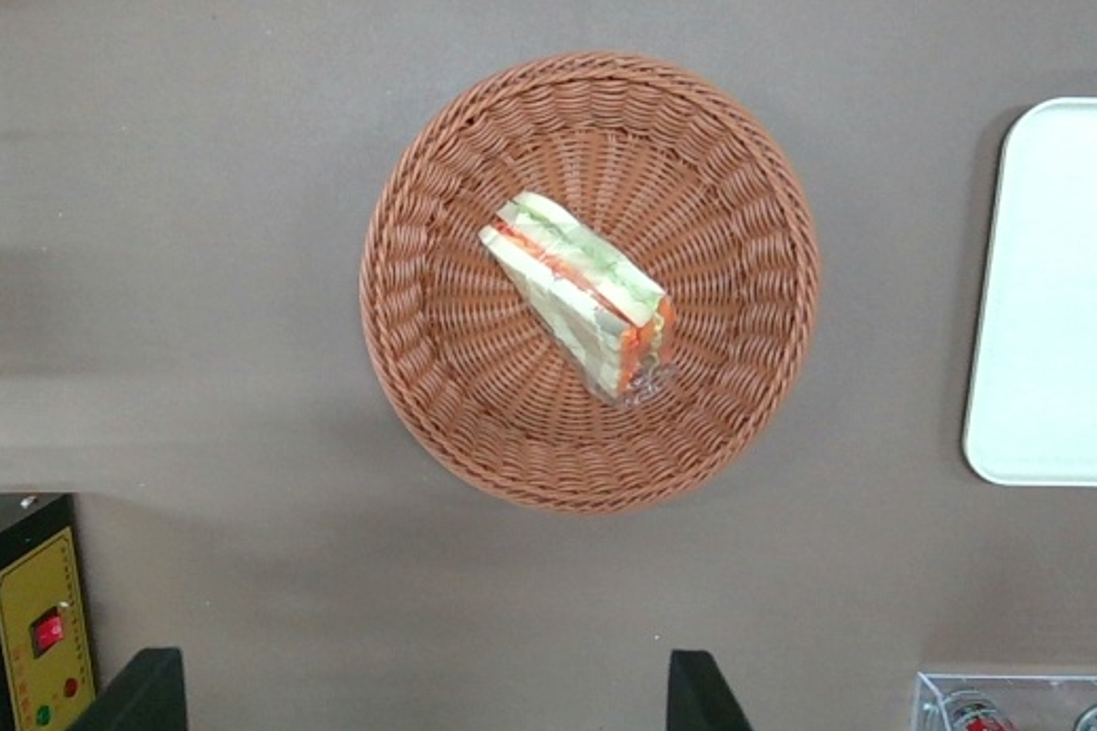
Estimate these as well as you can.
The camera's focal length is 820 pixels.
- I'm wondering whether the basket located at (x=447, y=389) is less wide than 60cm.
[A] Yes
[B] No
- A
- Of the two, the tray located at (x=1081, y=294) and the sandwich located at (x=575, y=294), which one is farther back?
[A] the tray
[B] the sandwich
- A
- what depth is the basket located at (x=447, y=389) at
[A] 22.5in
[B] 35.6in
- A
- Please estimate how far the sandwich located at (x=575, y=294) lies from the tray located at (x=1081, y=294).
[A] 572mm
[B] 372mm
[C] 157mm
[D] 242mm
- B
